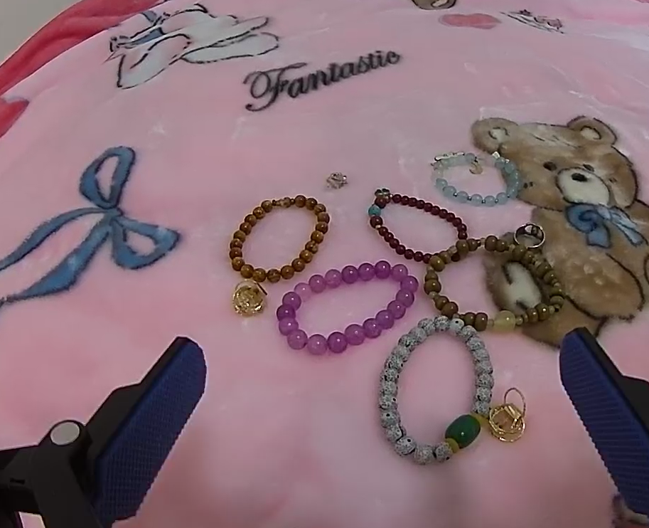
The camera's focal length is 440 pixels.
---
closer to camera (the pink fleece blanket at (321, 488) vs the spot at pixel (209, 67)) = The pink fleece blanket at (321, 488)
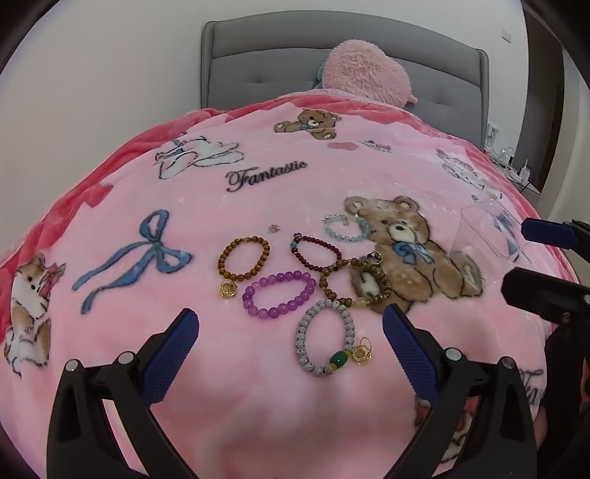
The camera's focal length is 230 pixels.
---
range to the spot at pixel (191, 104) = 940 millimetres
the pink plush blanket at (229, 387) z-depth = 148 millimetres
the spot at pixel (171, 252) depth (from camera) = 254 millimetres
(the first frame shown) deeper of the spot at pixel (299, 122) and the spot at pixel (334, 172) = The spot at pixel (299, 122)
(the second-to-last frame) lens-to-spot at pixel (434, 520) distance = 148 millimetres
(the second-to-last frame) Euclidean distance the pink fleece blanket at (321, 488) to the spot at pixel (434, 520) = 47 millimetres
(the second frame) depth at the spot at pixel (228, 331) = 188 millimetres
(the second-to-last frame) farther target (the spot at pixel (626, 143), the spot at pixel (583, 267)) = The spot at pixel (626, 143)
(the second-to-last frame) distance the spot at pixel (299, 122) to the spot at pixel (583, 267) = 241 millimetres
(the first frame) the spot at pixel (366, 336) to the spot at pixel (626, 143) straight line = 284 millimetres
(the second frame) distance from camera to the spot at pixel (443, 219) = 317 millimetres
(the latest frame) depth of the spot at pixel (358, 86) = 719 millimetres
